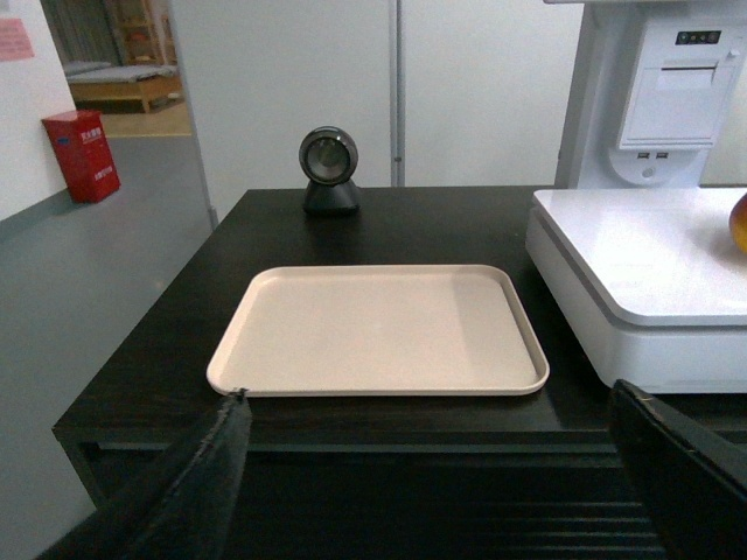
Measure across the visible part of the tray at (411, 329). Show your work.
Real size ≈ 30.0 cm
Endpoints: (225, 331), (531, 329)
Apparent size = √((531 − 225)² + (331 − 329)²) = 306 px
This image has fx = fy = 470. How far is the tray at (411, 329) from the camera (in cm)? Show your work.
Distance from the camera = focal length × real size / apparent size = 470 × 30.0 / 306 = 46.1 cm
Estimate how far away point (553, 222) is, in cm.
49.3
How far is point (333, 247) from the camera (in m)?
0.65
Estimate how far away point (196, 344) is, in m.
0.47
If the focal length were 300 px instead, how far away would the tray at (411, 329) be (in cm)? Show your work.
Distance from the camera = focal length × real size / apparent size = 300 × 30.0 / 306 = 29.4 cm
